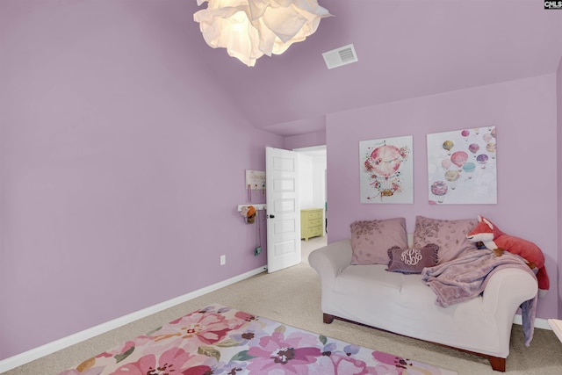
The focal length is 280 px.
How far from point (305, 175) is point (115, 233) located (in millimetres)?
6167

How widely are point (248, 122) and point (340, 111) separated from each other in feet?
4.60

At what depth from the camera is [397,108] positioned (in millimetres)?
3213

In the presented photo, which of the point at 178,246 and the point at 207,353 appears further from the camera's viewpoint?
the point at 178,246

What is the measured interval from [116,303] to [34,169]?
1376 mm

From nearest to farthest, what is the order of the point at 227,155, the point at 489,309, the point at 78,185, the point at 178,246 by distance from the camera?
1. the point at 489,309
2. the point at 78,185
3. the point at 178,246
4. the point at 227,155

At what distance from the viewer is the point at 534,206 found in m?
2.56

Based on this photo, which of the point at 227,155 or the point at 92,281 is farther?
the point at 227,155

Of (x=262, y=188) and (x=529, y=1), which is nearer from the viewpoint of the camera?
(x=529, y=1)

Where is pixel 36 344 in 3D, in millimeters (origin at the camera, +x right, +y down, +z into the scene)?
(-1898, 1220, 2205)

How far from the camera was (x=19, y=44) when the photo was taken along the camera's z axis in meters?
2.11

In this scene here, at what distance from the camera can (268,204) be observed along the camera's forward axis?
4305mm

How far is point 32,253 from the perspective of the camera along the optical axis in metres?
2.20

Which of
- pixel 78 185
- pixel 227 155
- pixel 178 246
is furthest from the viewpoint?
pixel 227 155

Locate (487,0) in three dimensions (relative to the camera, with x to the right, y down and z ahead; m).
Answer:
(1.55, -1.40, 2.12)

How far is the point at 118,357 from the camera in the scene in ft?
7.16

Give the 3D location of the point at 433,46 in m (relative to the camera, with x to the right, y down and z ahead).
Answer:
(1.36, -1.27, 2.54)

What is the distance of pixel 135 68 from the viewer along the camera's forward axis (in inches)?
112

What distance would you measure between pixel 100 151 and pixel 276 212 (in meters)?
2.52

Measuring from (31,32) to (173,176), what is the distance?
65.0 inches

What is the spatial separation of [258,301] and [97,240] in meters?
1.75

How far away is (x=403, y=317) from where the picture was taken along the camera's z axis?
88.2 inches

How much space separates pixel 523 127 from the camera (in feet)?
8.51
